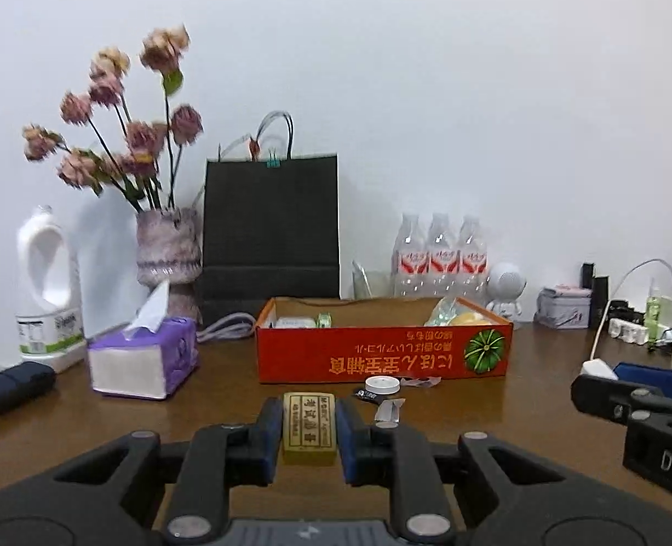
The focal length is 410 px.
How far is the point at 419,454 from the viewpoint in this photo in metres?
0.084

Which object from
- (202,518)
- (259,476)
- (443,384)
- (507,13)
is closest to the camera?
(202,518)

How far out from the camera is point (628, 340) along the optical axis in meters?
0.630

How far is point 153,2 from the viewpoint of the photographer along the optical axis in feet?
2.578

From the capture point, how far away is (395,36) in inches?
31.02

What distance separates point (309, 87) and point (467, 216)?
0.422 meters

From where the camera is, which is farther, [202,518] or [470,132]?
[470,132]

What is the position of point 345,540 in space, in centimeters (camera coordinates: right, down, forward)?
(0.2, 4.1, 5.3)

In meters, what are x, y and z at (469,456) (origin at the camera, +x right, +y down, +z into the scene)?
(0.031, 0.041, 0.083)

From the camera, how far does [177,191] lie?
2.717ft

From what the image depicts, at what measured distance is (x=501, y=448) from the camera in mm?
84

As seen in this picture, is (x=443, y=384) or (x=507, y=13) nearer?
(x=443, y=384)

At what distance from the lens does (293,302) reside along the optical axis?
691mm

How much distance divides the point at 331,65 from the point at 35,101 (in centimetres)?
78.8

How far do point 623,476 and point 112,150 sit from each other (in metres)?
1.048

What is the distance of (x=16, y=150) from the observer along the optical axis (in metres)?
0.824

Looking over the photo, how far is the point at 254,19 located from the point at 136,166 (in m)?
0.457

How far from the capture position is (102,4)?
785 mm

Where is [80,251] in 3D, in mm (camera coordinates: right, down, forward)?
(-609, -64, 846)

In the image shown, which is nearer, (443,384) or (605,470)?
(605,470)

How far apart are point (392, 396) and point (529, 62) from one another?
81.4 centimetres

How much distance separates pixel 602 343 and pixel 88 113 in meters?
1.048

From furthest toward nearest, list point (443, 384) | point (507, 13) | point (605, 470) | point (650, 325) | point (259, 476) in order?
point (507, 13) → point (650, 325) → point (443, 384) → point (605, 470) → point (259, 476)
